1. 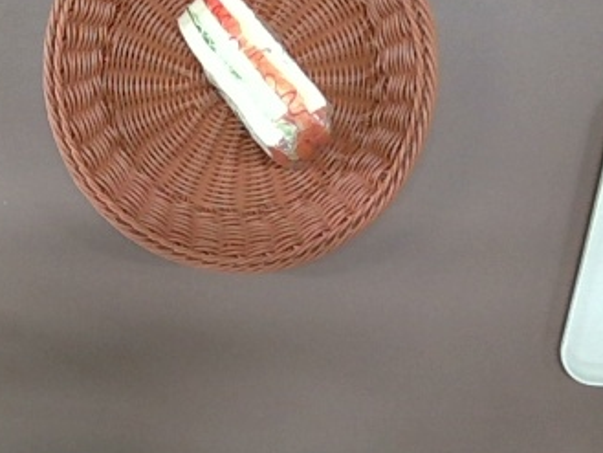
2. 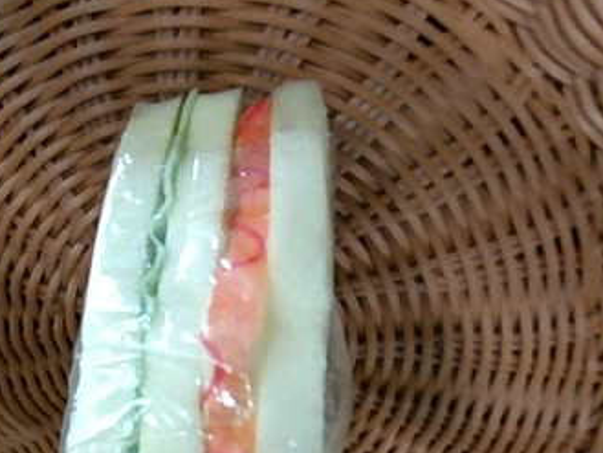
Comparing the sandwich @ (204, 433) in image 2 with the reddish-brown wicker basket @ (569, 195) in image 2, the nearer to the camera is the sandwich.
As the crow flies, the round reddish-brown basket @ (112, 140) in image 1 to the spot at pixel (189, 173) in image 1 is 0.07 meters.
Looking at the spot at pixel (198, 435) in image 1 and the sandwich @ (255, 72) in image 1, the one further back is the spot at pixel (198, 435) in image 1.
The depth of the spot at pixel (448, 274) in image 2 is 0.19 meters.
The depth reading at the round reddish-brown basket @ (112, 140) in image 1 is 0.58 meters.
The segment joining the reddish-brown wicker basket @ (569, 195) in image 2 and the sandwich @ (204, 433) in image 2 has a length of 0.11 meters.
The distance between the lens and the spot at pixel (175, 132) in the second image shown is 0.16 meters.
